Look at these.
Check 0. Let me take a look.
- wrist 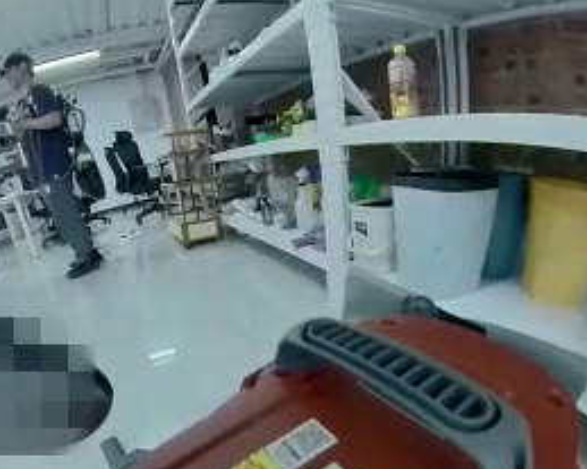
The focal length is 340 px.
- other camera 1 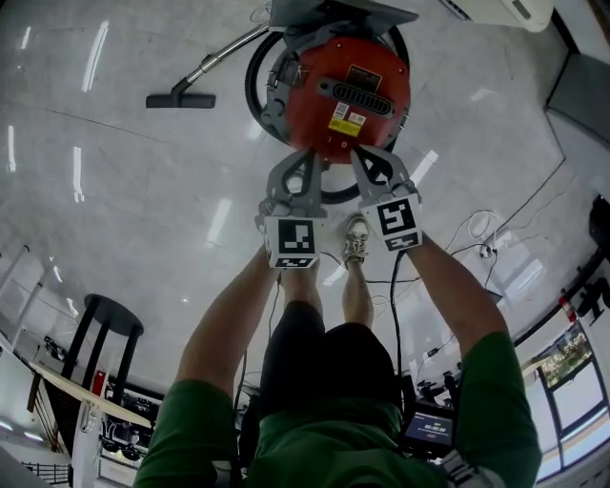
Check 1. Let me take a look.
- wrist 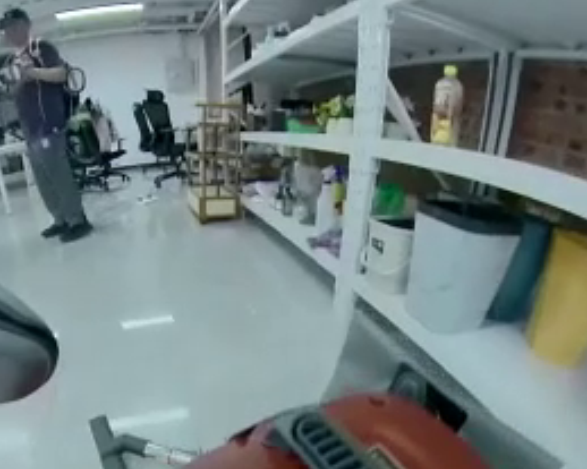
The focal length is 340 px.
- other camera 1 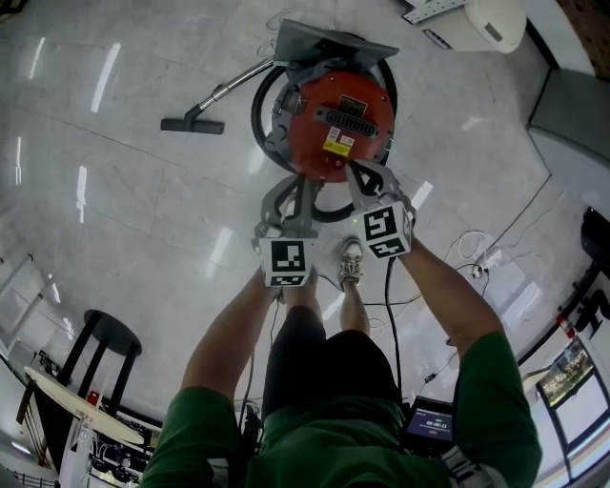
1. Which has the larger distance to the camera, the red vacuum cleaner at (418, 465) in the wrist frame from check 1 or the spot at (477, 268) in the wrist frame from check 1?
The spot at (477, 268) in the wrist frame from check 1.
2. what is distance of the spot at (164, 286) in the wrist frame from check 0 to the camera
1735 mm.
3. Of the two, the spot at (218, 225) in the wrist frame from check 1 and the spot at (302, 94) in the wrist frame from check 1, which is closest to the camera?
The spot at (218, 225) in the wrist frame from check 1.
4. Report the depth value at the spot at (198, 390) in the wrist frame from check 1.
839 mm.
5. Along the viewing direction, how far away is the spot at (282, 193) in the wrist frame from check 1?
2004 mm.
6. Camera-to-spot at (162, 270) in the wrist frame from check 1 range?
1652 mm.
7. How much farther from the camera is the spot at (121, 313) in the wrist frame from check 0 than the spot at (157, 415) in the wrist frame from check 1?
719 mm.
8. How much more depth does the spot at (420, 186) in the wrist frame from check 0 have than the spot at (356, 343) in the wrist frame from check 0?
644 mm.
